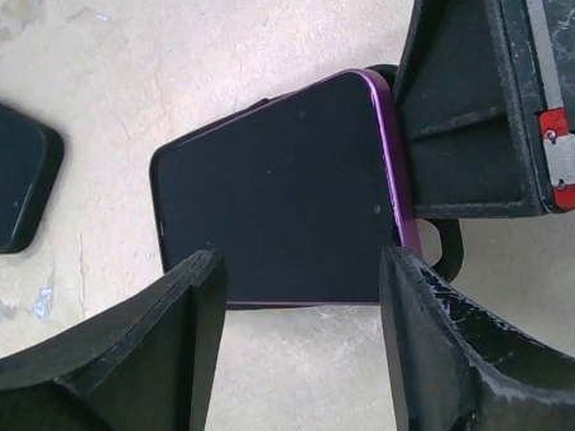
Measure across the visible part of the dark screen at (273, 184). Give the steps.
Physical size ≈ 7.1 cm
Edge pixels: (267, 100), (282, 306)
Apparent size = √((282 − 267)² + (306 − 100)²) = 207 px
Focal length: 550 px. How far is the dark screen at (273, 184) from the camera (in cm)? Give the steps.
Distance = focal length × physical size ÷ apparent size = 550 × 7.1 ÷ 207 = 18.9 cm
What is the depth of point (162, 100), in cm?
28.0
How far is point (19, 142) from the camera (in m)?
0.30
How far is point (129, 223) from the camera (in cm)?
27.9
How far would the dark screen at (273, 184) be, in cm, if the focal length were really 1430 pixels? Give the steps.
Distance = focal length × physical size ÷ apparent size = 1430 × 7.1 ÷ 207 = 49.0 cm
